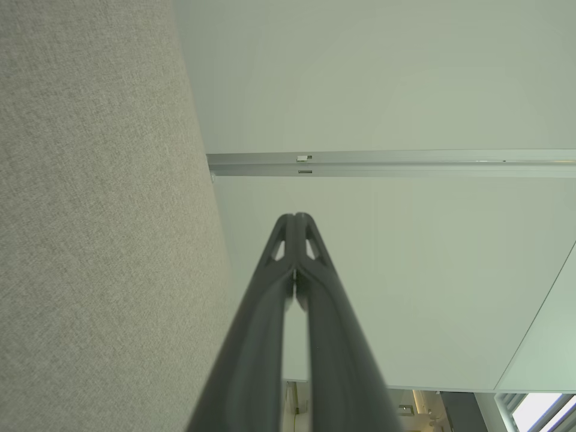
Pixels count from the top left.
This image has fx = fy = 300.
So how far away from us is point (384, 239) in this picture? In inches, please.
Point (384, 239) sits about 31.1 in away.

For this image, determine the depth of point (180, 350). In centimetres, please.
That's 30.4 cm.

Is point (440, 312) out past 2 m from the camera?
No.

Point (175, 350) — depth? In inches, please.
Depth: 11.6 in.

